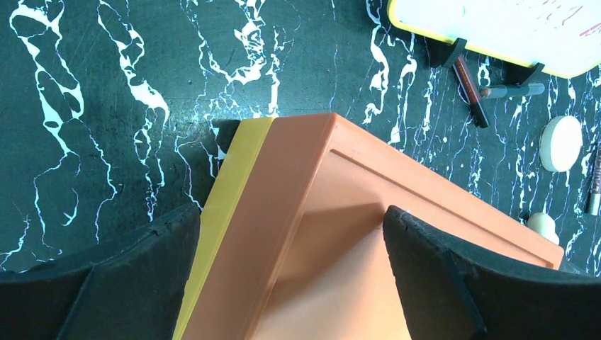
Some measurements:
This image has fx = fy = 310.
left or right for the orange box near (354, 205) right
